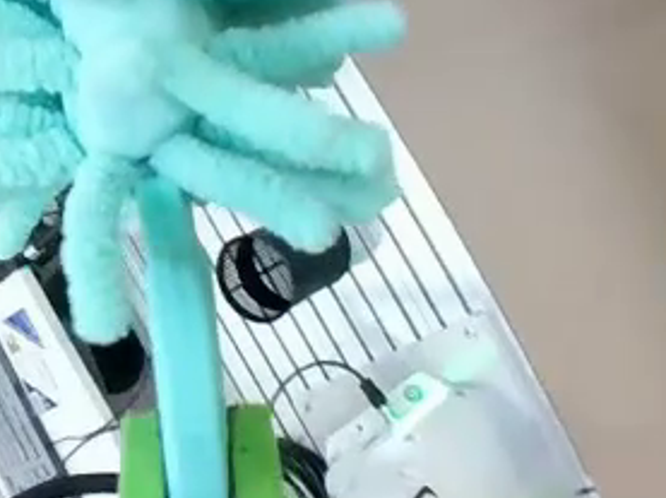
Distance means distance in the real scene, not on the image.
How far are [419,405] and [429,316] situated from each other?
0.261 ft

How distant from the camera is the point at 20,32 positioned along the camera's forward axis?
0.349 ft

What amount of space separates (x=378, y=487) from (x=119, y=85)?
0.608m

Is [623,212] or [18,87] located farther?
[623,212]

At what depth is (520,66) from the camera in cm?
52.2

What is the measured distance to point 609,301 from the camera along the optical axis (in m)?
0.539

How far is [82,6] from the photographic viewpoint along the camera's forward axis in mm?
99

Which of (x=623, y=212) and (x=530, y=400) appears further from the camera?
(x=530, y=400)

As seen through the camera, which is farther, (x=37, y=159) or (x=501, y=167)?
(x=501, y=167)

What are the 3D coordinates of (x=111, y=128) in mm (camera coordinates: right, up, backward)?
(-27, 15, -103)

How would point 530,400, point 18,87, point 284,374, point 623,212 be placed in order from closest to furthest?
point 18,87 < point 623,212 < point 530,400 < point 284,374

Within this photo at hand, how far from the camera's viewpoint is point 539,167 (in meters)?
0.538

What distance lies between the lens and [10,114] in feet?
0.359

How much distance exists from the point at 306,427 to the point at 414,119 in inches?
16.53

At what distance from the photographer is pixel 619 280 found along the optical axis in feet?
1.745

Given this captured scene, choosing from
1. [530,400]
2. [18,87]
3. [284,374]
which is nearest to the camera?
[18,87]

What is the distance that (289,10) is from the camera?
11.3 cm

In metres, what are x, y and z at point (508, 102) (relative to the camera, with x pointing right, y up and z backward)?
(0.112, 0.090, -0.535)

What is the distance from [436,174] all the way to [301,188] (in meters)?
0.472

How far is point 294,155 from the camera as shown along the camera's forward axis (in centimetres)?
10.8

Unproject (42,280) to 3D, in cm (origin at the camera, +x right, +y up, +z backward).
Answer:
(-31.3, -3.6, -90.2)

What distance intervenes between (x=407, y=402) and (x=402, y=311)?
8.3 cm

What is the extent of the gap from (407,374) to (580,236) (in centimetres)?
29.9
